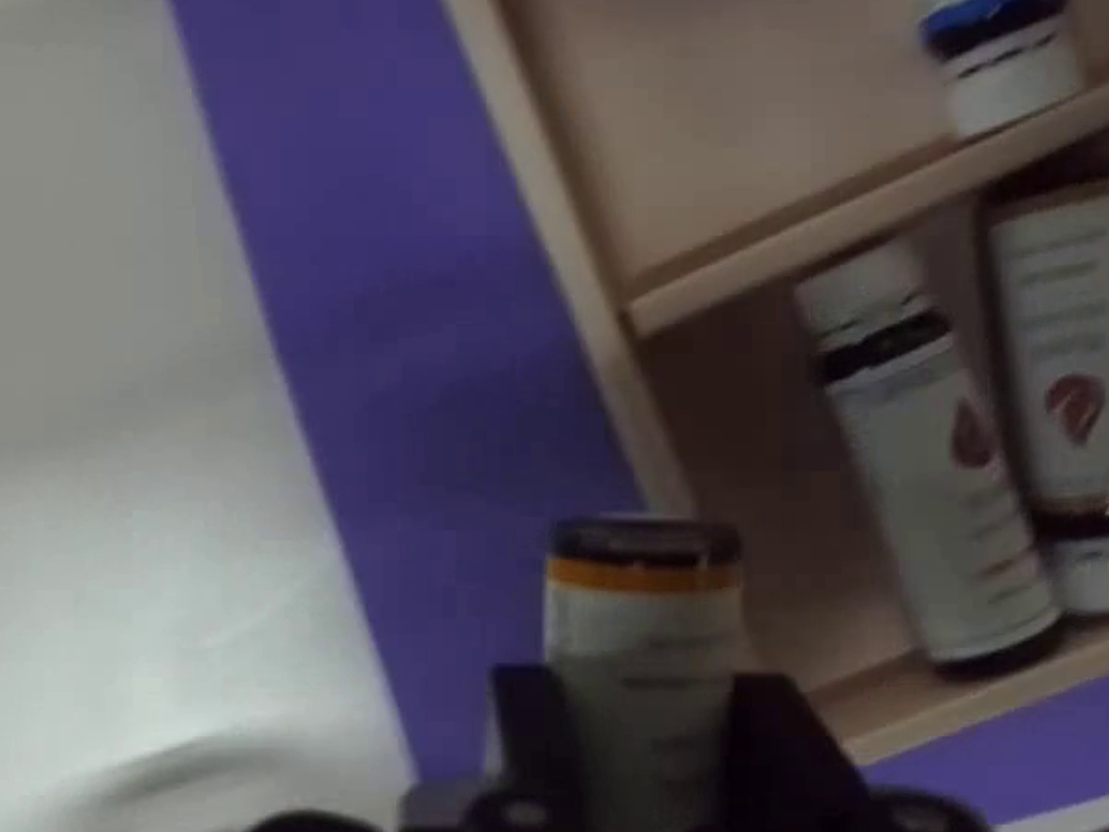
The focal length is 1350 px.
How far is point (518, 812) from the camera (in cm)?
12.8
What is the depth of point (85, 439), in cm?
27.2
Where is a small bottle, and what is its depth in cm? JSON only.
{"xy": [918, 422], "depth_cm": 23.8}
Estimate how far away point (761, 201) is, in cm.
25.3
